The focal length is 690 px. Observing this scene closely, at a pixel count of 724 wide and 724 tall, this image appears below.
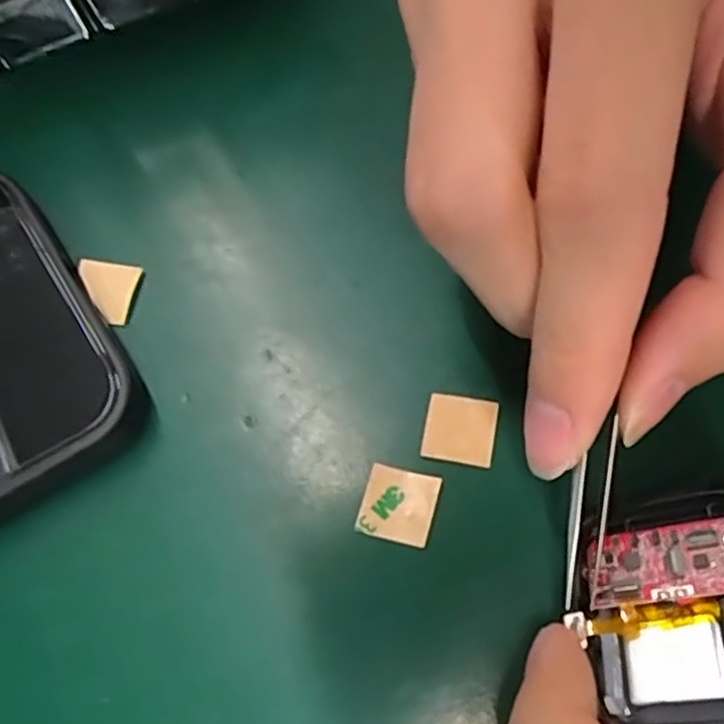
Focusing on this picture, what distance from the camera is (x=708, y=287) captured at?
0.367 ft

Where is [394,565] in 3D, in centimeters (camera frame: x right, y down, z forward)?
(1.2, 6.9, 22.6)

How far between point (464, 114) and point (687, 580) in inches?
3.51

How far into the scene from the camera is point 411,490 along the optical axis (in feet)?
0.475

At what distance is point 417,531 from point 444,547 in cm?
9.4

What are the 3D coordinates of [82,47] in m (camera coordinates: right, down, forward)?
(-0.072, -0.083, 0.207)

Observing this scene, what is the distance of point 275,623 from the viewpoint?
21.4 centimetres

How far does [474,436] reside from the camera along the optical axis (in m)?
0.148

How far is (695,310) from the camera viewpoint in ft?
0.368

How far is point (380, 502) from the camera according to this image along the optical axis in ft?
0.474

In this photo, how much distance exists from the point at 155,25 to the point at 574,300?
0.513 feet

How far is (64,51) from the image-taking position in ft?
0.675

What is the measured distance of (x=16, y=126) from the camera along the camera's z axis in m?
0.211

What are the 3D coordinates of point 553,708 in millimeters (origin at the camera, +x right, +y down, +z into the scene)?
(30, 53, 97)

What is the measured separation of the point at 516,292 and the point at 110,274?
101 millimetres

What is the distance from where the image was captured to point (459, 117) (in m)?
0.110
